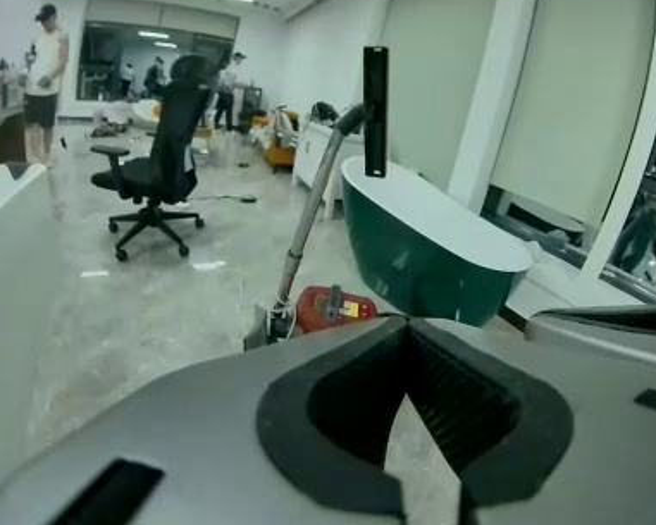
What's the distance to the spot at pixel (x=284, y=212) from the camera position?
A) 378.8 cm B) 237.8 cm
B)
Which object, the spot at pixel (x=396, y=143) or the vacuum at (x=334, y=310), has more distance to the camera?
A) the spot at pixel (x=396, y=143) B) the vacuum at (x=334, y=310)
A)
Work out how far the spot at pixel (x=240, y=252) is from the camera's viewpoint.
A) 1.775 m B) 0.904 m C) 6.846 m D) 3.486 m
A)
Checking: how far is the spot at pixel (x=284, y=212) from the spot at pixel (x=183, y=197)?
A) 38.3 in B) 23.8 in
A)
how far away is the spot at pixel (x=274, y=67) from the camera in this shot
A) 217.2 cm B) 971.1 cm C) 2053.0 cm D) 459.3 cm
D)
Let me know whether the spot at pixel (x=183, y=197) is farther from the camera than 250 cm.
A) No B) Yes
A)
